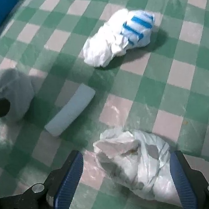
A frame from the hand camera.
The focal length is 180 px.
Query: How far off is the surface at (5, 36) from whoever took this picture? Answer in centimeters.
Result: Somewhere near 25.1 centimeters.
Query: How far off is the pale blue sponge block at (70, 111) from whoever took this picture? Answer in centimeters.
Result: Somewhere near 19.5 centimeters.
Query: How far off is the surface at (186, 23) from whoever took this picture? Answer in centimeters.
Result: Somewhere near 21.1 centimeters.
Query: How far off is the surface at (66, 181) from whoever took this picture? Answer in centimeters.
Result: Somewhere near 8.5 centimeters.
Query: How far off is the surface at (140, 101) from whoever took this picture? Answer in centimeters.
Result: Somewhere near 19.7 centimeters.
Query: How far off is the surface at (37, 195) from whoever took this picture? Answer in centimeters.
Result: Somewhere near 7.1 centimeters.
